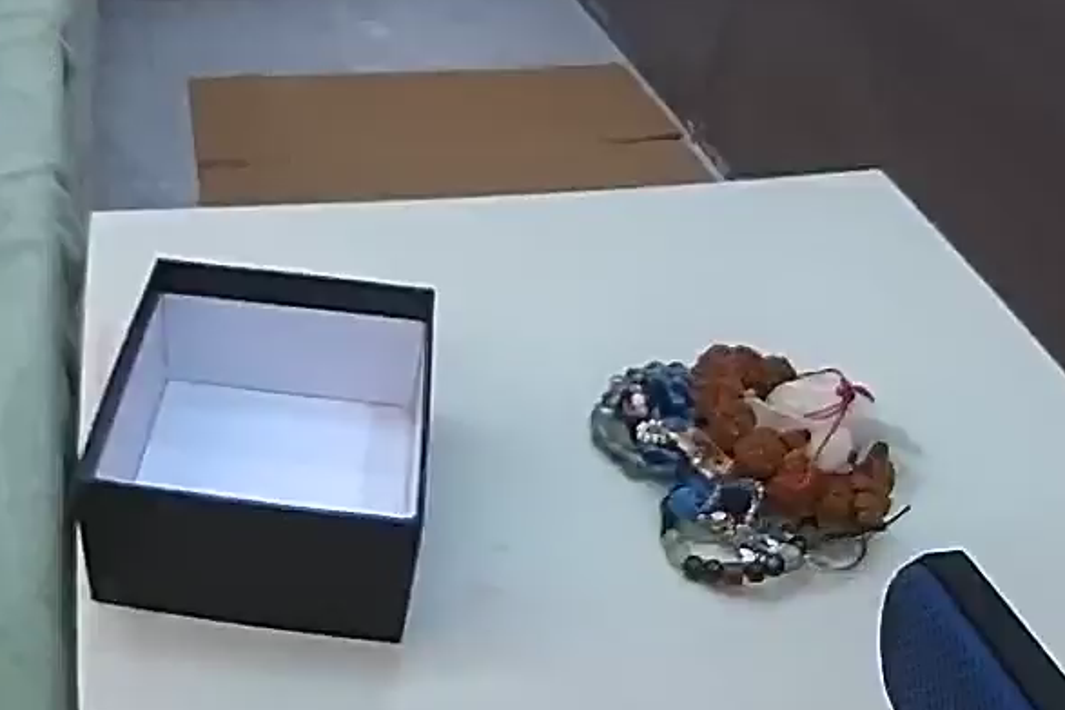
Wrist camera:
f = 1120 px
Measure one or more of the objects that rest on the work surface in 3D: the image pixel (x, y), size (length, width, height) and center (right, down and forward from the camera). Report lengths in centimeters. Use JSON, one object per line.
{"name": "black open box", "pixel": [256, 453], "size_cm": [12.4, 11.3, 6.0], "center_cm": [-9.2, 3.1, 37.4]}

